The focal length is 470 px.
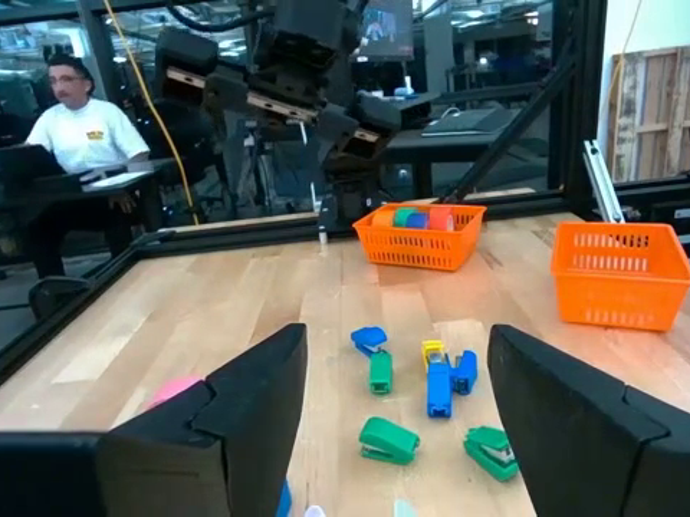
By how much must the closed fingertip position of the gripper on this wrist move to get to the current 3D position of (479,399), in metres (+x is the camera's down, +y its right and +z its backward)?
(0.092, 0.095, -0.257)

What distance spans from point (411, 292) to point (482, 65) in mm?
2881

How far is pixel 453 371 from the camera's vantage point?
1.229 feet

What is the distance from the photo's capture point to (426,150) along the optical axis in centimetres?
129.8

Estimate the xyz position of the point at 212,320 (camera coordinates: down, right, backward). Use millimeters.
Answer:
(73, -155, -545)

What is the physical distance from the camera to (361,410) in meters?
0.372

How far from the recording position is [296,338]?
95 millimetres

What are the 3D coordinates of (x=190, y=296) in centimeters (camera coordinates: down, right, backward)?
(5.1, -20.5, -62.0)

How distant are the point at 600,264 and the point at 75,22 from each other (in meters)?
3.636

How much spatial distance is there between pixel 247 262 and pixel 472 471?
1.613 ft

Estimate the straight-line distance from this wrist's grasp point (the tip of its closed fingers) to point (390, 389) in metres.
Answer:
0.297

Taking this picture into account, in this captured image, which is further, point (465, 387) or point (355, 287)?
point (355, 287)

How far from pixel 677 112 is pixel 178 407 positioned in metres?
3.777

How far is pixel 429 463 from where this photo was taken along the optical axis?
0.314 meters

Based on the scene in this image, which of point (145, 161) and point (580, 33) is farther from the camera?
point (145, 161)

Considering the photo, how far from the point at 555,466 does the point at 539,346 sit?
2.3cm

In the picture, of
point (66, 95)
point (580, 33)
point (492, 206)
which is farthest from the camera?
point (66, 95)

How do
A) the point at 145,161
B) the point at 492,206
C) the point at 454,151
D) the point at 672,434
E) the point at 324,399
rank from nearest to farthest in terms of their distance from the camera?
the point at 672,434
the point at 324,399
the point at 492,206
the point at 454,151
the point at 145,161

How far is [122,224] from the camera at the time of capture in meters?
2.095

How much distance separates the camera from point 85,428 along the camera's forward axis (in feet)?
1.275

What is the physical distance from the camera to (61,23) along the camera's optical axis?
121.21 inches

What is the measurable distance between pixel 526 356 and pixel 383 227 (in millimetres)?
533

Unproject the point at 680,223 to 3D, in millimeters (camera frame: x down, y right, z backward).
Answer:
(-59, 560, -760)

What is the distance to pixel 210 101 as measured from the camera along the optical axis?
360 mm

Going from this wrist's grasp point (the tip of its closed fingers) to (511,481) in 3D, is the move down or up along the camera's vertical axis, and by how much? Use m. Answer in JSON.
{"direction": "down", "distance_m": 0.122}

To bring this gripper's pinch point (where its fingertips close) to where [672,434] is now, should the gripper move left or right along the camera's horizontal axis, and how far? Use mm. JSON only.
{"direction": "right", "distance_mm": 30}

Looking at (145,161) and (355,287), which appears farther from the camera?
(145,161)
